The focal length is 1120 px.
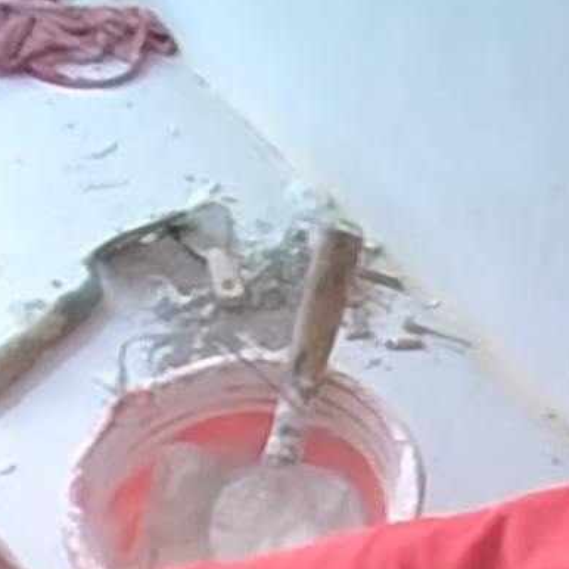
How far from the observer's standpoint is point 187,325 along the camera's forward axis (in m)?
1.099

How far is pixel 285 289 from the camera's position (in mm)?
1119

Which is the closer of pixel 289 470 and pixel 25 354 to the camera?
pixel 289 470

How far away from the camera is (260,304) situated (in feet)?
3.655

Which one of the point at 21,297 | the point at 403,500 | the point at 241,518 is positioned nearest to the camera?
the point at 403,500

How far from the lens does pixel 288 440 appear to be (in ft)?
2.698

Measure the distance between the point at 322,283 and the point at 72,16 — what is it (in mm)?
765

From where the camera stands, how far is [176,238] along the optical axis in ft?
3.866

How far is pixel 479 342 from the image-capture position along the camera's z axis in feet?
3.432

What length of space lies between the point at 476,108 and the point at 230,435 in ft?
1.070

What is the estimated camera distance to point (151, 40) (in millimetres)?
1451

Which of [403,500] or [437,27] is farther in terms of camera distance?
[437,27]

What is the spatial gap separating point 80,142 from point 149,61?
17.2cm

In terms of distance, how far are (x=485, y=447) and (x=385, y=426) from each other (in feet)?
0.726

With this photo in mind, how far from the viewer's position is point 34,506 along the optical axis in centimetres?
98.1

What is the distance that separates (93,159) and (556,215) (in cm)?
61.4

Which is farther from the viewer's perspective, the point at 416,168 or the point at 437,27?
the point at 416,168

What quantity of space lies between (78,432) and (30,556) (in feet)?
0.375

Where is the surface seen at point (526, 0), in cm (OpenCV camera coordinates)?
(15.2, -17.9, 69.9)

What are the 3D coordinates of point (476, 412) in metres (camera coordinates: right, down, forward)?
(0.177, 0.117, 1.019)

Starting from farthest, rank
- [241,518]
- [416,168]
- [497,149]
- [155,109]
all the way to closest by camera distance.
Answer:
[155,109] → [416,168] → [497,149] → [241,518]

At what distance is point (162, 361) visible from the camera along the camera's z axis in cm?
106.6

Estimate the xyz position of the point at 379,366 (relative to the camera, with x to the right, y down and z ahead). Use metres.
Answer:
(0.090, 0.078, 1.061)
